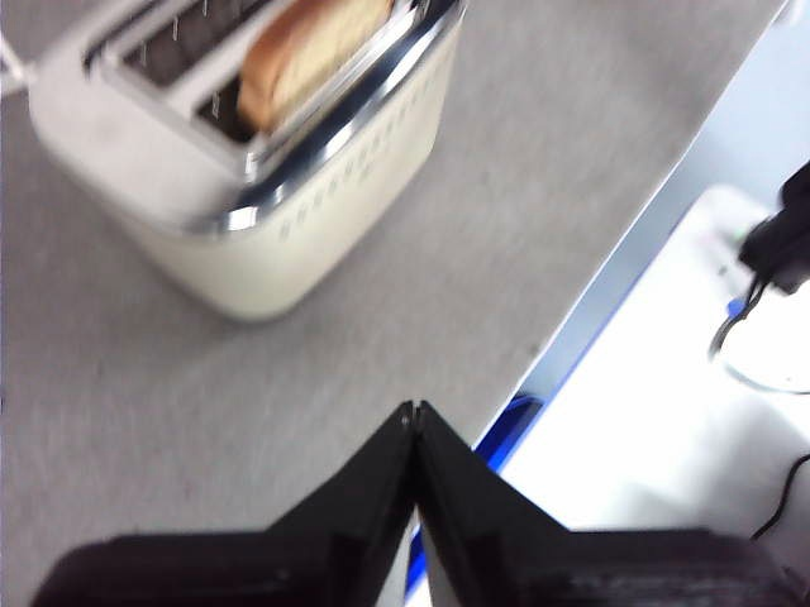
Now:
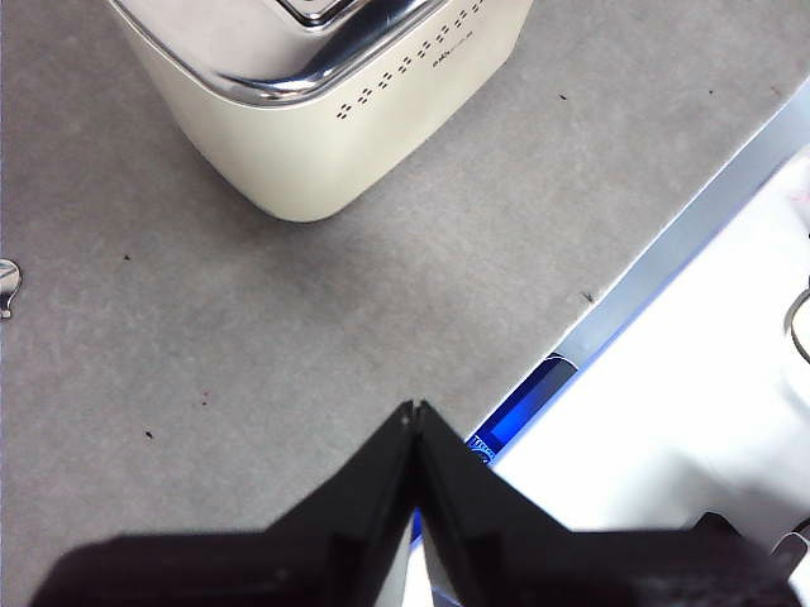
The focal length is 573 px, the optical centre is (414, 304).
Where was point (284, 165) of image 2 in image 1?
[239, 275]
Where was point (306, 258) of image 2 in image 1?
[270, 348]
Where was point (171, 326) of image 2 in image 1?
[149, 429]
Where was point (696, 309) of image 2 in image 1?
[629, 349]
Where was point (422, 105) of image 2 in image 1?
[358, 204]
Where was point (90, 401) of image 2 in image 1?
[79, 510]
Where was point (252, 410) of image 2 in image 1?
[233, 498]
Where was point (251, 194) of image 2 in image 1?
[213, 298]
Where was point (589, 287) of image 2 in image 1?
[530, 342]
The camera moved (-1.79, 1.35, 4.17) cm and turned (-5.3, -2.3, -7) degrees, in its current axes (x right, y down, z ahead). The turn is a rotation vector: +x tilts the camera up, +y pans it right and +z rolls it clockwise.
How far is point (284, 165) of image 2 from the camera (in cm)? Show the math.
Same point in image 1: (239, 275)
Lens distortion: small
Without the rotation = (239, 275) rotated by (5.3, 2.3, 7) degrees = (270, 202)
Disparity in y = 202 - 165 = 37 px
Pixels from centre = 202 - 304 = -102 px
Depth = (focal length · move down - pixels from centre · move ahead) / disparity = (573 · 1.35 - (-102) · 4.17) / 37 = (773.55 - (-425.34)) / 37 = 1198.89 / 37 = 32.4 cm
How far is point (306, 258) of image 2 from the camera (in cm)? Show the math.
Same point in image 1: (270, 348)
Lens distortion: small
Without the rotation = (270, 348) rotated by (5.3, 2.3, 7) degrees = (293, 279)
Disparity in y = 279 - 258 = 21 px
Pixels from centre = 279 - 304 = -25 px
Depth = (focal length · move down - pixels from centre · move ahead) / disparity = (573 · 1.35 - (-25) · 4.17) / 21 = (773.55 - (-104.25)) / 21 = 877.8 / 21 = 41.8 cm
